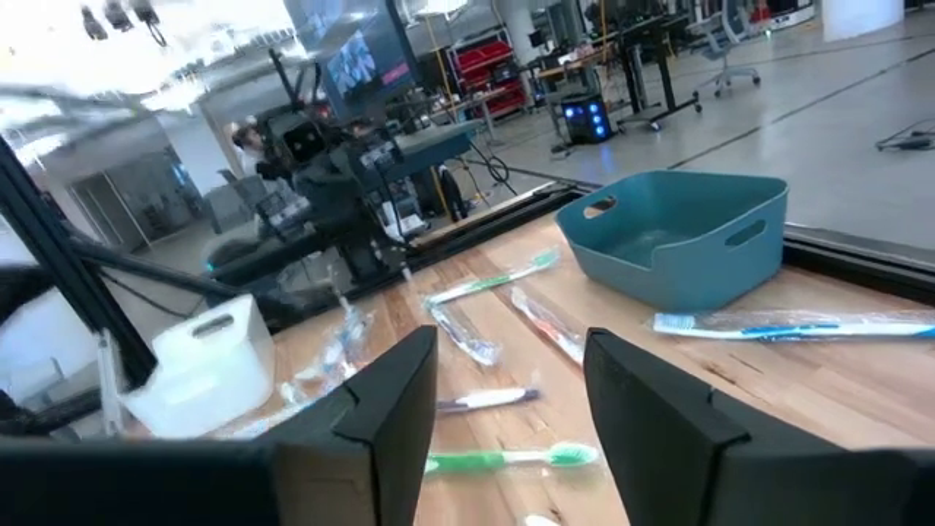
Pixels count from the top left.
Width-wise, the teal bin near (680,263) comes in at 20.4 cm.
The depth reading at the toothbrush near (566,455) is 30.9 cm.
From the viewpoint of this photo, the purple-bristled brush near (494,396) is 40.0 cm away.
